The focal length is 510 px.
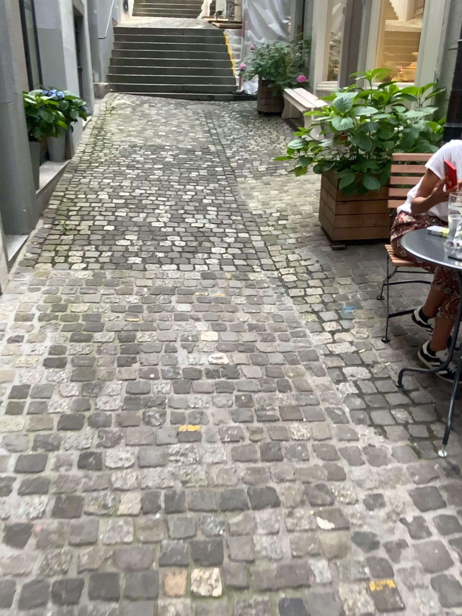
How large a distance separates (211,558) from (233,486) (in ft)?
0.97

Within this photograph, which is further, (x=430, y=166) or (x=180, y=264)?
(x=180, y=264)

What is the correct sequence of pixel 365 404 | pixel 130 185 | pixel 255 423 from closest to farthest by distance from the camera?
pixel 255 423
pixel 365 404
pixel 130 185

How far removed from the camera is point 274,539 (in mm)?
1630

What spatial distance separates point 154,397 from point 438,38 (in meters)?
3.03

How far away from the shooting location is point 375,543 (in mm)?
1644

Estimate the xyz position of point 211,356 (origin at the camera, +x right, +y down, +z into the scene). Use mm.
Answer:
(-90, 271, 2518)

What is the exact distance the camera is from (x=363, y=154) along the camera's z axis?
10.9 ft

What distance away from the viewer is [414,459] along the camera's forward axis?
1974mm

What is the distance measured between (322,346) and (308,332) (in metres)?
0.15

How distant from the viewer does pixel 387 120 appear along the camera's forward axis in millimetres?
3328

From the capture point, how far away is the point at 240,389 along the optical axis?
2.30 m

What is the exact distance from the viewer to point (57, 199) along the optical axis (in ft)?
14.9

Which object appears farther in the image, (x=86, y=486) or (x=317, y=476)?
(x=317, y=476)

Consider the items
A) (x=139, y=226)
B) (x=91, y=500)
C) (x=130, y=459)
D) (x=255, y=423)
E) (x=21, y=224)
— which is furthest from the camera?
(x=139, y=226)

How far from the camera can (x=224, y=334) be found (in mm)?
2701

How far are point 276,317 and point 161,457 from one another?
1.22 metres

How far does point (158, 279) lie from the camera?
3.26 meters

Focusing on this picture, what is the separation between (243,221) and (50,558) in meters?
3.15

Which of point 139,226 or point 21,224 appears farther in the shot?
point 139,226

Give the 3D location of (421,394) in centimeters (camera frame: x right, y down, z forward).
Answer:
(87, 42, 232)

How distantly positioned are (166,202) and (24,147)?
52.5 inches

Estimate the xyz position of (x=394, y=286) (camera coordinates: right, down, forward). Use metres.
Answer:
(1.02, -0.09, 3.16)
